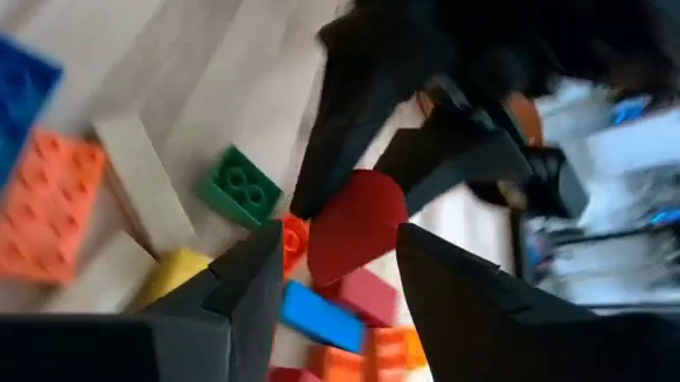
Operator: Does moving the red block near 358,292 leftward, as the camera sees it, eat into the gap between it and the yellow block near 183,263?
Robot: yes
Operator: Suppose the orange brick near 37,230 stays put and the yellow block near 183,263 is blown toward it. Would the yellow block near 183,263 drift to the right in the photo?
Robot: no
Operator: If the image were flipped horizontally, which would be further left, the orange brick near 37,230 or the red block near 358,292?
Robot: the red block
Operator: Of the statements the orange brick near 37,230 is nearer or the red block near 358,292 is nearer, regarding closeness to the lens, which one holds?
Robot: the orange brick is nearer
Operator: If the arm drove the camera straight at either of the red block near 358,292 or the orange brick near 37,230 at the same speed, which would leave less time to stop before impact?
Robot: the orange brick
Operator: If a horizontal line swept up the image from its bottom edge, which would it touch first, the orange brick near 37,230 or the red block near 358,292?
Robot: the red block
